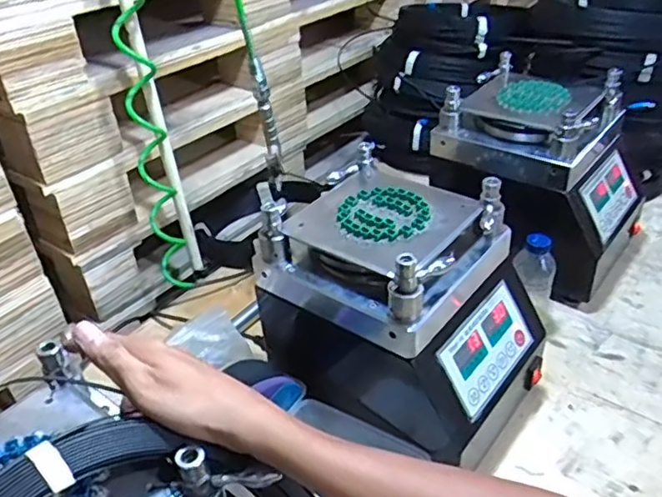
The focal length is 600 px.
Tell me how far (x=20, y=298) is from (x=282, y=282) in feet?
1.62

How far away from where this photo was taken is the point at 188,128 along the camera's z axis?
1.05m

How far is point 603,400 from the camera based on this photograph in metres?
0.79

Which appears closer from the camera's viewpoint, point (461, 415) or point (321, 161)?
point (461, 415)

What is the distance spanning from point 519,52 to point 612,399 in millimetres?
698

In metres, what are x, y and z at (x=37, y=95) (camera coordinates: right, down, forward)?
(-0.406, -0.212, 0.836)

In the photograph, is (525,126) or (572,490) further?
(525,126)

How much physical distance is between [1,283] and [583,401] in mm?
832

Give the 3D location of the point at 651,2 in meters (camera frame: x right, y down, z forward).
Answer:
(0.605, -0.465, 1.138)

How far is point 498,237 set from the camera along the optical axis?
2.351ft

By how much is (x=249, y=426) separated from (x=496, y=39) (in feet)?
3.19

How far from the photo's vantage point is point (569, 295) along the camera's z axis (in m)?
0.93

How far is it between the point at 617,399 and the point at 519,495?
0.50 meters

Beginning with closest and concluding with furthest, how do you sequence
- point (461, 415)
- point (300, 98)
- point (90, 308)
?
1. point (461, 415)
2. point (90, 308)
3. point (300, 98)

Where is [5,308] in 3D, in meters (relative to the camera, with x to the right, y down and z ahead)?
(-0.495, 0.091, 0.916)

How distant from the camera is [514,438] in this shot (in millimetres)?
749

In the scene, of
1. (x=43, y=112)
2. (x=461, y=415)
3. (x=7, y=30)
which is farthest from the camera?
(x=43, y=112)

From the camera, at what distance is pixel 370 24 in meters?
1.45

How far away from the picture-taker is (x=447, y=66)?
1189mm

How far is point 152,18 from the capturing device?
3.825ft

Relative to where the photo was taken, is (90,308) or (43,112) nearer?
(43,112)

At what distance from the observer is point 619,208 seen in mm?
919

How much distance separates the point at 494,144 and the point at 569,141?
11.7 cm
